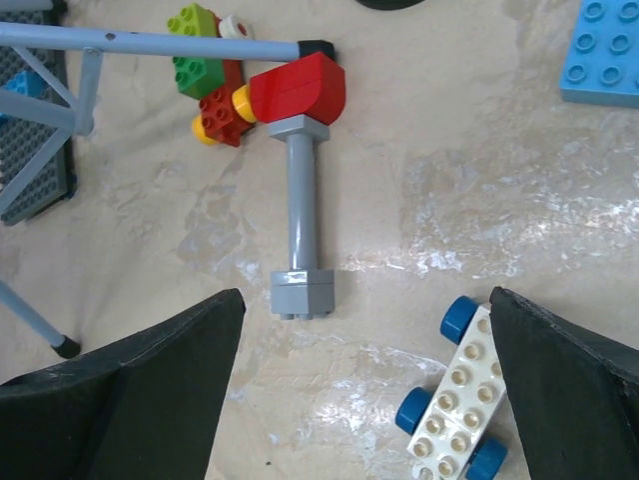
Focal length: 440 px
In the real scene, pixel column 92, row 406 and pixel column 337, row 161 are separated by 26.0 cm, point to point.
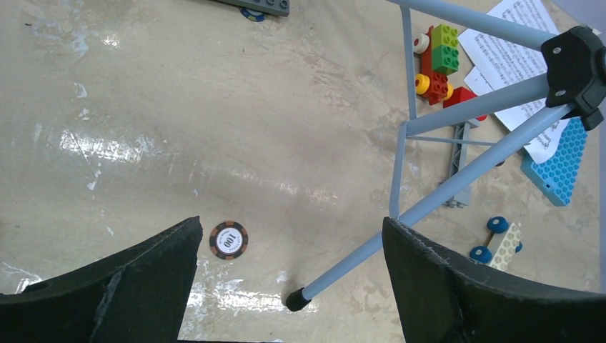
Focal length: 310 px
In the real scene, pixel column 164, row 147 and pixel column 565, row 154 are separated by 69.6 cm, point to point.
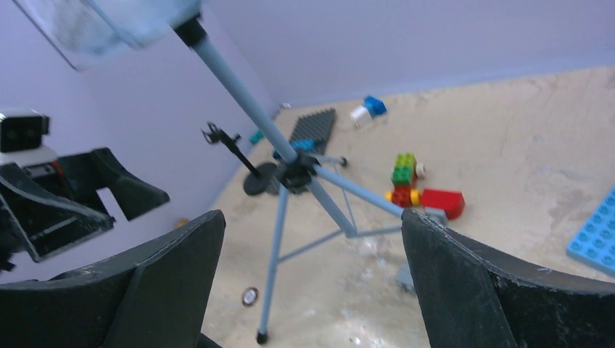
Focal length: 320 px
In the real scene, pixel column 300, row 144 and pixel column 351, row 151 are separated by 14.8 cm, point to point.
